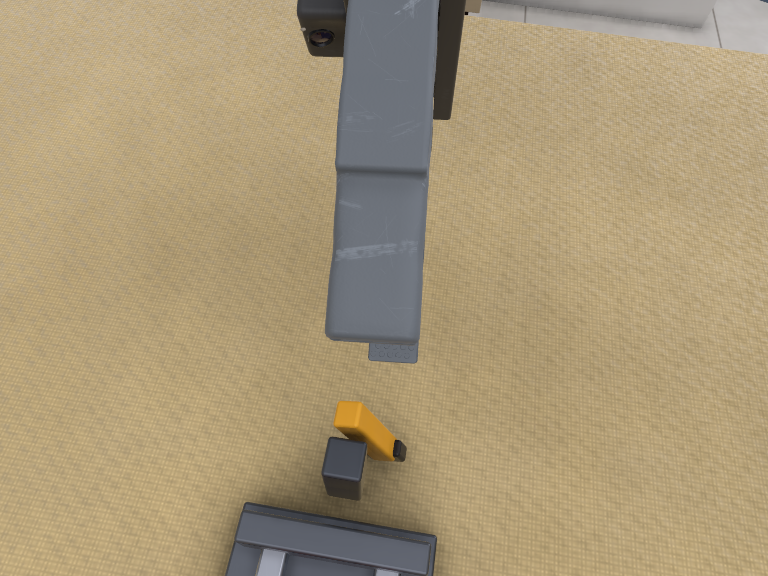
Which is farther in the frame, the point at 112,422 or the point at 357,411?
the point at 112,422

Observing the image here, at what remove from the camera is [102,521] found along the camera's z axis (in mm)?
324

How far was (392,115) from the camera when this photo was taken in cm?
14.9

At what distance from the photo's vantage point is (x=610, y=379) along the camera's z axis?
0.378m

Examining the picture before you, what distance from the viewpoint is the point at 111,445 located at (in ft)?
1.132

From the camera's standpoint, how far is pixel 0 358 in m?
0.371

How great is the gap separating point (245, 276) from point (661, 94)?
411 mm

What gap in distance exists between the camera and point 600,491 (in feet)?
1.120

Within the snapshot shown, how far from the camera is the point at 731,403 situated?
372mm

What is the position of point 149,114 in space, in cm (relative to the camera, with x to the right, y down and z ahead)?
(-20.2, -15.0, 48.6)

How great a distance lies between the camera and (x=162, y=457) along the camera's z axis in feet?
1.124

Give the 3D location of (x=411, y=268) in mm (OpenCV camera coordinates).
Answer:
(7, -5, 147)

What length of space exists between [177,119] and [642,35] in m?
1.717

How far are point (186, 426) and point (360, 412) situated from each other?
0.134m

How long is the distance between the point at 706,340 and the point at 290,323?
0.955 ft

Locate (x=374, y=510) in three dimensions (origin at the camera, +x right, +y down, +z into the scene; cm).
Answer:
(-0.6, 13.1, 33.2)

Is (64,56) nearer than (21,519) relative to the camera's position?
No

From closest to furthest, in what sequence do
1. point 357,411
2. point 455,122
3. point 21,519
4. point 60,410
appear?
point 357,411, point 21,519, point 60,410, point 455,122

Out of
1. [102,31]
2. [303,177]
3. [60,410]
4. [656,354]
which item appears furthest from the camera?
[102,31]

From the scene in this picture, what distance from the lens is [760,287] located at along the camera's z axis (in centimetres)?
41.8

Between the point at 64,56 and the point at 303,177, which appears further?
the point at 64,56

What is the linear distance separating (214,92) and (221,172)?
0.311 feet

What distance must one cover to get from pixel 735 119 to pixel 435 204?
0.967ft
